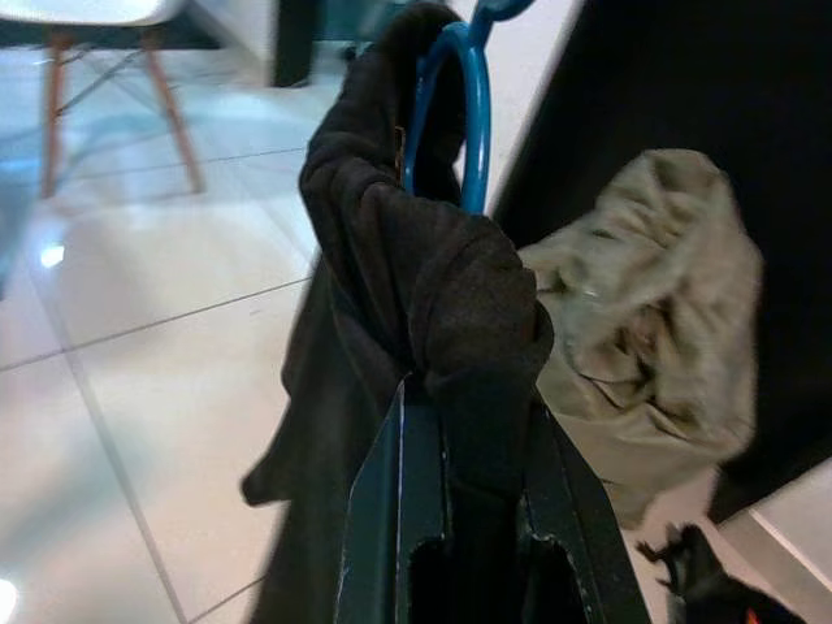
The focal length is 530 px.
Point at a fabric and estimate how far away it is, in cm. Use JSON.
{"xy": [648, 285], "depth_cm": 76.4}
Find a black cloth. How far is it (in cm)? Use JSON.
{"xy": [423, 291], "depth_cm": 8.5}
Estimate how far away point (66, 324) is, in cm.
97.1
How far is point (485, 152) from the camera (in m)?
0.12
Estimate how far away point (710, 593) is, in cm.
84.9
